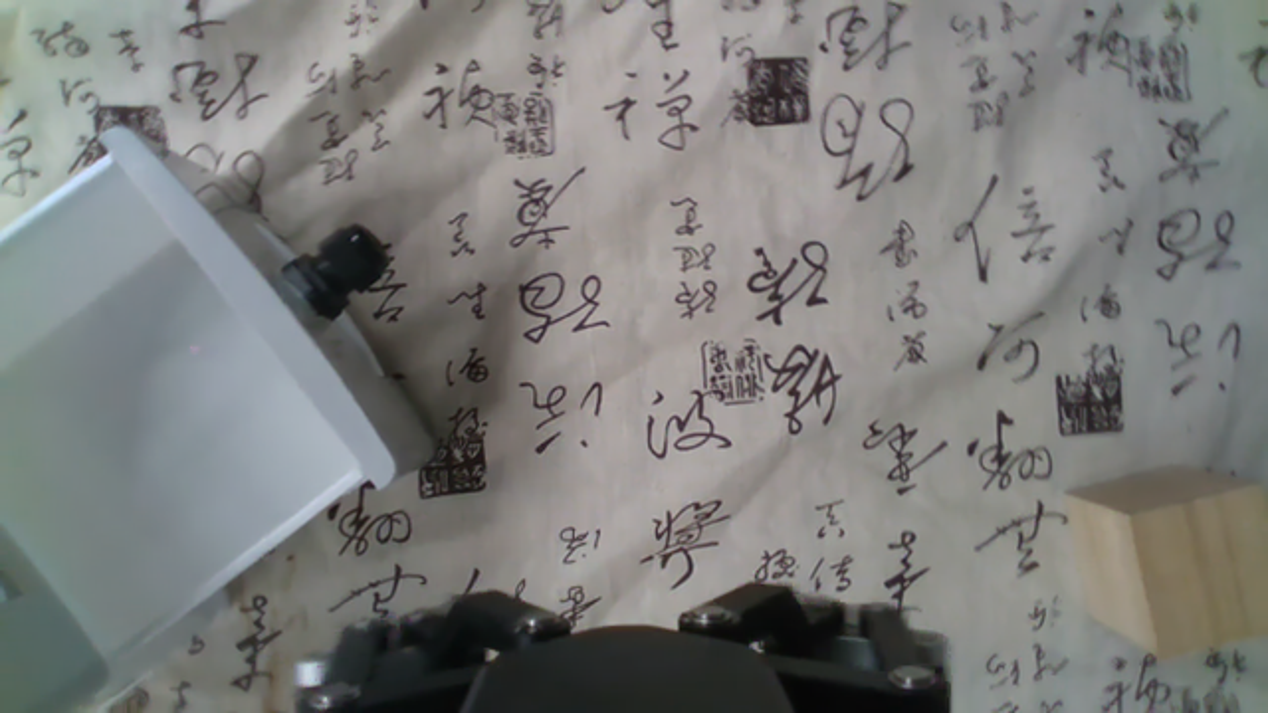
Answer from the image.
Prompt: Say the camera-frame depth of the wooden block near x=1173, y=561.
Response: 14.6 inches

